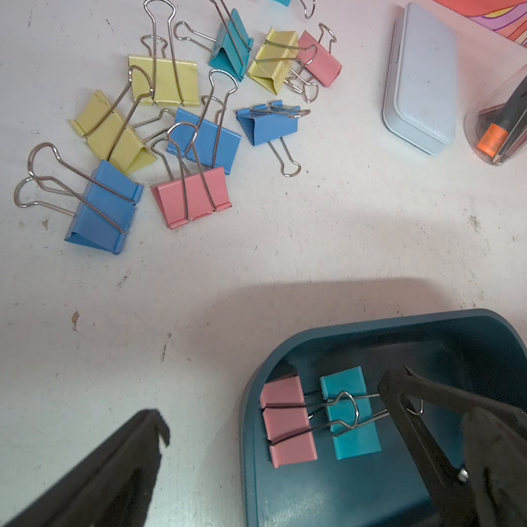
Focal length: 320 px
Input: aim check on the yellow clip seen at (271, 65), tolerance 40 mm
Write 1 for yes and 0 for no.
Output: 0
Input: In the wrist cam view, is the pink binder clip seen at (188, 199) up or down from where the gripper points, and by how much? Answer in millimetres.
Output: Up 8 mm.
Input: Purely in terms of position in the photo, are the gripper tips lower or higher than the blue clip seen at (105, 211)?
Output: Lower.
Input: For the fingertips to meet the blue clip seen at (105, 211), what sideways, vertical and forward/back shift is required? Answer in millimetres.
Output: Left 136 mm, up 11 mm and forward 139 mm.
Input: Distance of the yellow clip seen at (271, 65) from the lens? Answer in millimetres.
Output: 305 mm.
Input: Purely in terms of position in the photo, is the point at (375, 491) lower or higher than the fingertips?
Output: Lower.
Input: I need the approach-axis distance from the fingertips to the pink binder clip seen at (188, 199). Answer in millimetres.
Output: 172 mm.
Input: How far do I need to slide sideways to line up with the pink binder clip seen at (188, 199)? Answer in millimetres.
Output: Left 92 mm.
